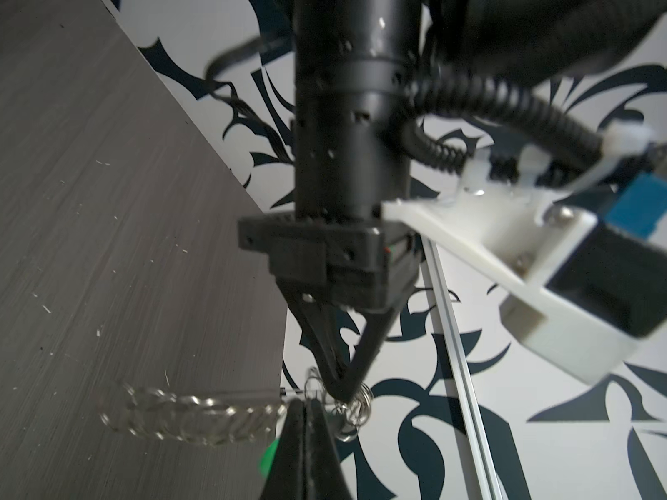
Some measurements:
Pixel <505, 284> and pixel <118, 390>: which one is nearer to the camera?
Pixel <505, 284>.
Quick one: depth of pixel <48, 430>?
9.6 inches.
In terms of distance to the camera, which is greater: pixel <629, 332> or pixel <403, 365>?
Pixel <403, 365>.
How far away does pixel <328, 276> sit from the point where this was shot?
4.1 inches.
What's the distance between pixel <629, 332> and pixel <543, 170>?
2.1 inches.
How far does the camera sit from pixel <543, 170>?
4.1 inches.
